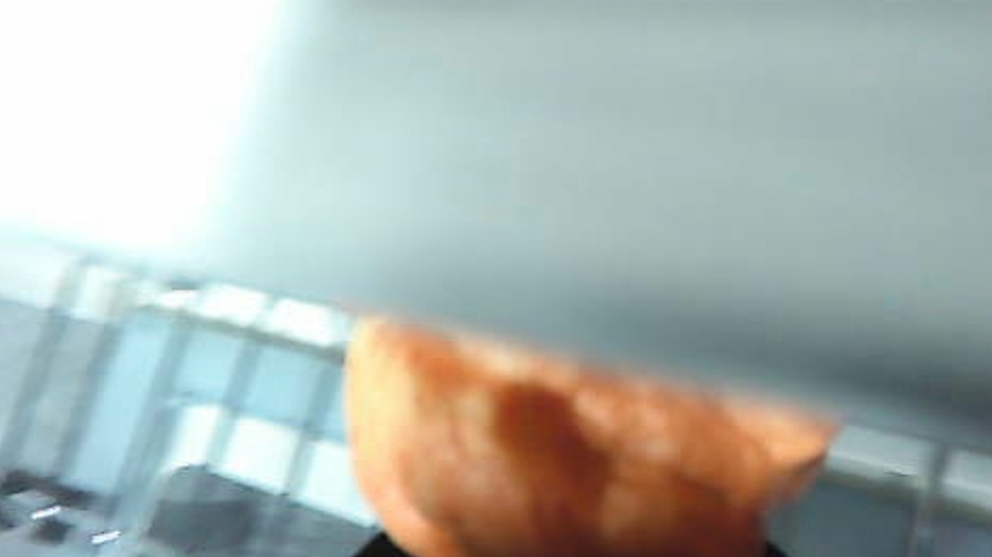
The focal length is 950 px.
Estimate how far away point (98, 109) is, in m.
0.156
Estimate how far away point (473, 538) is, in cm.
7.9
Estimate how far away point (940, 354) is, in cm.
13.3
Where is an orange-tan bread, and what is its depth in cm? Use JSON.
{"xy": [594, 490], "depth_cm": 7.9}
